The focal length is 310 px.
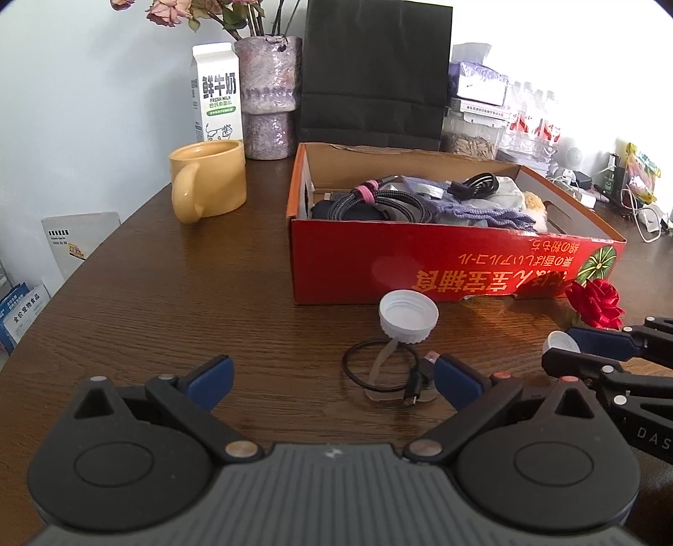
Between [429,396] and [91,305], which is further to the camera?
[91,305]

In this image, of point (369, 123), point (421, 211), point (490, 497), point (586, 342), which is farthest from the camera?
point (369, 123)

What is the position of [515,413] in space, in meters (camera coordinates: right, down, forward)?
(0.056, 0.041, 0.079)

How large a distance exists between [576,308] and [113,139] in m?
0.960

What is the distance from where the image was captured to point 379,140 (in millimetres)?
520

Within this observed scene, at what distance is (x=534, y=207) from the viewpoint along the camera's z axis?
0.949 ft

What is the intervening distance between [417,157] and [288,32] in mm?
385

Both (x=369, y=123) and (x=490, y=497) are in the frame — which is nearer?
(x=490, y=497)

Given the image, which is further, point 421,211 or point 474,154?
point 474,154

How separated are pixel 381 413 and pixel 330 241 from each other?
10.8cm

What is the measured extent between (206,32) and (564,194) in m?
0.724

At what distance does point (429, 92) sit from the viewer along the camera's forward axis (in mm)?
456

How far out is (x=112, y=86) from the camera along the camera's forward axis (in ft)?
1.708

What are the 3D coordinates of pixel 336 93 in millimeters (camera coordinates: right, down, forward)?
(4, -325, 477)

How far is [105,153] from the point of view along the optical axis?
0.628 meters

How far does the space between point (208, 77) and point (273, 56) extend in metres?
0.116

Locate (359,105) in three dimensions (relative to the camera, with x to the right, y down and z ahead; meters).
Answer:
(0.045, -0.306, 0.488)

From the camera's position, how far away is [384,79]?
0.456 meters

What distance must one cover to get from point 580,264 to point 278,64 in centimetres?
52.4

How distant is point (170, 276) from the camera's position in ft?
0.848

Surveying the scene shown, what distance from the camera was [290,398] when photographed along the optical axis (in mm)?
170

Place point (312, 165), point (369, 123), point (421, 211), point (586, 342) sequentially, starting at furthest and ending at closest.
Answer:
1. point (369, 123)
2. point (312, 165)
3. point (421, 211)
4. point (586, 342)

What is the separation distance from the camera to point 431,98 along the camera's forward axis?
1.518ft
